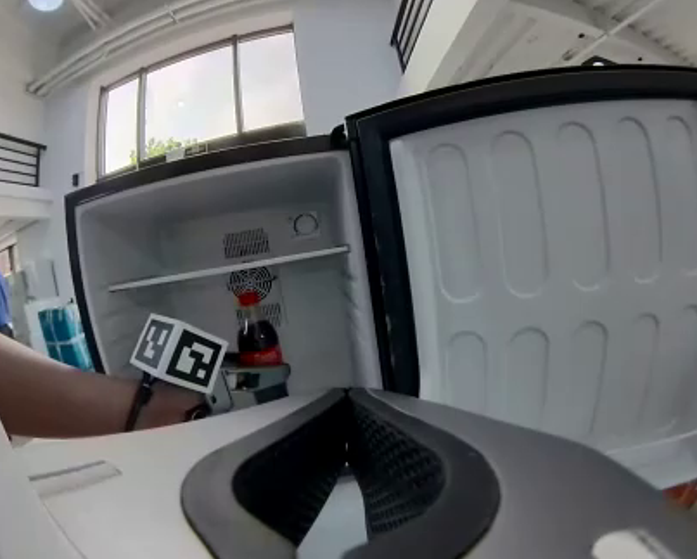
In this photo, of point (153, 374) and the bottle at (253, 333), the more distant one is the bottle at (253, 333).
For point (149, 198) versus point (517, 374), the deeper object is point (149, 198).
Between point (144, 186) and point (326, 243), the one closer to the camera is point (144, 186).
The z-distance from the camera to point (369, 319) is 31.0 centimeters.
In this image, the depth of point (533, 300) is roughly 20.9 centimeters.
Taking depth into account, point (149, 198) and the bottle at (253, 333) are 23.4 centimeters apart.
